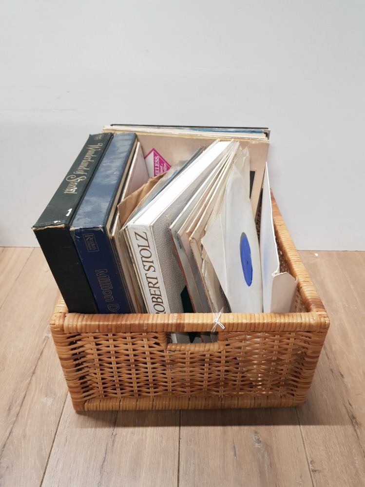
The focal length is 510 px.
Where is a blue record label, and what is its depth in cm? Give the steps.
Location: (246, 259)
Edge pixels: (243, 232), (249, 285)
Apparent span = √((249 − 243)² + (285 − 232)²) = 53 px
Physical span ≈ 9.2 cm
Depth = focal length × physical span ÷ apparent span = 510 × 9.2 ÷ 53 = 88.5 cm
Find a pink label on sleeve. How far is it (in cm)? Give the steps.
Location: (156, 163)
Edge pixels: (149, 151), (161, 173)
Apparent span = √((161 − 149)² + (173 − 151)²) = 25 px
Physical span ≈ 4.7 cm
Depth = focal length × physical span ÷ apparent span = 510 × 4.7 ÷ 25 = 95.9 cm
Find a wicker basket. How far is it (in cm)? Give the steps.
Location: (195, 367)
Edge pixels: (64, 371), (325, 334)
Apparent span = √((325 − 64)² + (371 − 334)²) = 264 px
Physical span ≈ 41.3 cm
Depth = focal length × physical span ÷ apparent span = 510 × 41.3 ÷ 264 = 79.8 cm
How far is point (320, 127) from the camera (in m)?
1.005
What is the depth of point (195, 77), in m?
0.950
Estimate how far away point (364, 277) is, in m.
1.130
